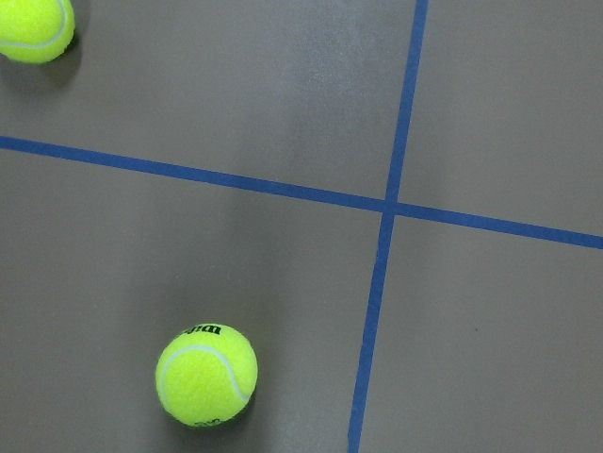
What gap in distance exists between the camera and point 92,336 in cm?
34.3

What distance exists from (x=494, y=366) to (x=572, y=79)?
0.244 m

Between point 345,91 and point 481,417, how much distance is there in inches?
11.09

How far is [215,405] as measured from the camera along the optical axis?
0.281 m

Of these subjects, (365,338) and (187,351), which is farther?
(365,338)

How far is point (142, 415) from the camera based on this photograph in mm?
339

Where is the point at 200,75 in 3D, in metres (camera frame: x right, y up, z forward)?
(-0.084, 0.123, 0.361)

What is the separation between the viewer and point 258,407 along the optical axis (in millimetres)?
339

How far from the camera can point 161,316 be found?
1.131 feet

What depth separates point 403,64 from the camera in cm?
36.2

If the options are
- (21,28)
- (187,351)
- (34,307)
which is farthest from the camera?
(34,307)

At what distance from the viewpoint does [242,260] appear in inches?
13.71

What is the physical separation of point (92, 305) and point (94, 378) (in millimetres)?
57

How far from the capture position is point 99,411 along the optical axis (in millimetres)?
339

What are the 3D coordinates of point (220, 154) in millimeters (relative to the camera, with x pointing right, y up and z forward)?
(-67, 58, 356)

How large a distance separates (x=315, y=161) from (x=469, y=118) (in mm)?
132

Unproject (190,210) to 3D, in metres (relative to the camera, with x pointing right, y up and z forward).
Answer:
(-0.090, 0.011, 0.352)

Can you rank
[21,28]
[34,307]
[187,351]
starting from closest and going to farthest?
[187,351], [21,28], [34,307]

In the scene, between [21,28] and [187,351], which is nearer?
[187,351]

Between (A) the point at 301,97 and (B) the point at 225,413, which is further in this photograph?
(A) the point at 301,97

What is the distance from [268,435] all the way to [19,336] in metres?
0.212

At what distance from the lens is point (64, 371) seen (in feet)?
1.119

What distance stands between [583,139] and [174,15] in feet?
1.163
